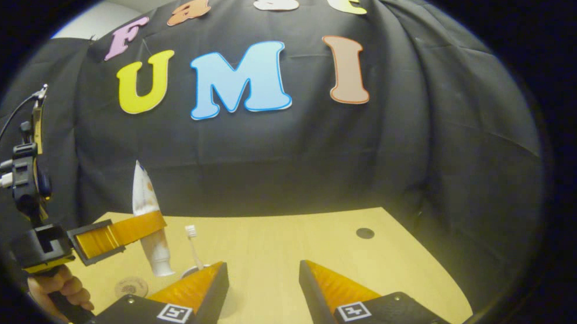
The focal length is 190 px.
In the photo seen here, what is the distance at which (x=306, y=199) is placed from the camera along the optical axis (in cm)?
64.5

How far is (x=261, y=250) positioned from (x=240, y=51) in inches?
28.78

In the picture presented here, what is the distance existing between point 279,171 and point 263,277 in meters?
0.387

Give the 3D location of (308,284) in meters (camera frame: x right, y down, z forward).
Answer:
(0.017, 0.093, 0.102)

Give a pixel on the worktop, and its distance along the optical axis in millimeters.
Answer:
[276,261], 355 millimeters

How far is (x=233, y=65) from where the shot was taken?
1.848 ft

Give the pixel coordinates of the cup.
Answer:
(189, 271)

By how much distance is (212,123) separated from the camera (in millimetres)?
591

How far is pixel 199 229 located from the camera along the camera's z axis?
471mm

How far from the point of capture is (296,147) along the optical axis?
0.610 m

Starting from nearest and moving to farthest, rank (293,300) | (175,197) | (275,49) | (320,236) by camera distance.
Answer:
1. (293,300)
2. (320,236)
3. (275,49)
4. (175,197)

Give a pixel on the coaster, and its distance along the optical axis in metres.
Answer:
(131, 287), 0.193 metres

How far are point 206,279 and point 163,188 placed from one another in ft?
2.221

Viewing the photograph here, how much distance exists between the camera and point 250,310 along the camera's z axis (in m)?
0.215

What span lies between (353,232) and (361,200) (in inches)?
8.96

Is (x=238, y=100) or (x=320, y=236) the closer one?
(x=320, y=236)

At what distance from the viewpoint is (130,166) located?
1.929ft

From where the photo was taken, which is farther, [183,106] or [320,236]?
[183,106]

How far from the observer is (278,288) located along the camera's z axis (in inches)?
10.79

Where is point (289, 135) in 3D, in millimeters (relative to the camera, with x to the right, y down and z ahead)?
(5, -99, 601)
